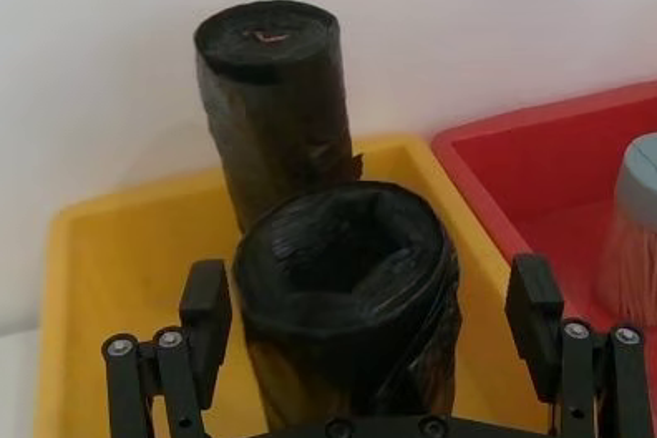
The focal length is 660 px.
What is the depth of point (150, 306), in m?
0.328
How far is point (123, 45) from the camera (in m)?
0.264
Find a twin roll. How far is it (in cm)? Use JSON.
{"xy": [269, 88], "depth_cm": 19.4}
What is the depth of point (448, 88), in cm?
32.8
